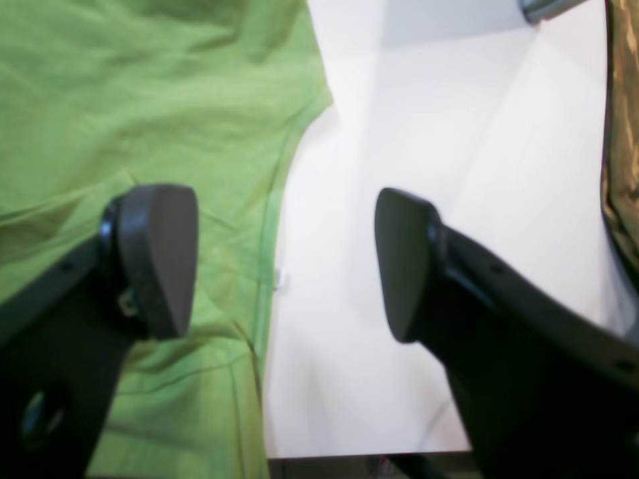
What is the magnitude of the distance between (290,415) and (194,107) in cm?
18.6

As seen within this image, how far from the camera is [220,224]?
0.662 feet

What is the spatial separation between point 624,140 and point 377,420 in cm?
37.6

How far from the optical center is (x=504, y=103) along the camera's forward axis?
314 mm

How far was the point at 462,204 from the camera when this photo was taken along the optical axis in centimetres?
29.0

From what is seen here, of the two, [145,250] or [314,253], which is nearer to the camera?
[145,250]

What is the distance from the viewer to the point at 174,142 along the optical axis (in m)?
0.187

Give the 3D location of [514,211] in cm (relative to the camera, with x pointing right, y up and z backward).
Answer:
(15.9, 2.3, -31.7)

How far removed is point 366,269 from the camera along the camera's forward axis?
0.814 feet

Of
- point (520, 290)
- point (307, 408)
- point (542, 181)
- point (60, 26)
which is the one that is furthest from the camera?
point (542, 181)

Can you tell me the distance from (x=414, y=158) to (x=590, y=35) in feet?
0.862

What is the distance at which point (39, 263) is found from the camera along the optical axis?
161 mm

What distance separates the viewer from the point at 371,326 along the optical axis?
0.248 meters

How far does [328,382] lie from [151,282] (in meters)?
0.181

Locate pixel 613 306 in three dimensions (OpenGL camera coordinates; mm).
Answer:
(286, -66, -384)

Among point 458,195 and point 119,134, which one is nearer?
point 119,134

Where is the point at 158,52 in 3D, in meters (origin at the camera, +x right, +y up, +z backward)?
(-0.084, 0.098, -0.183)

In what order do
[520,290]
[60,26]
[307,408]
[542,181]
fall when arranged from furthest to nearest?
[542,181] > [307,408] > [60,26] > [520,290]

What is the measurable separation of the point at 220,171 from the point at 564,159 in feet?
1.036

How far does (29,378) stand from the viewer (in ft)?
0.183

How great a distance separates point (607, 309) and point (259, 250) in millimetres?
360

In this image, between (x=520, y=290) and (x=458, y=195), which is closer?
(x=520, y=290)

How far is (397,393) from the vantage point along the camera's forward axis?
0.257 metres
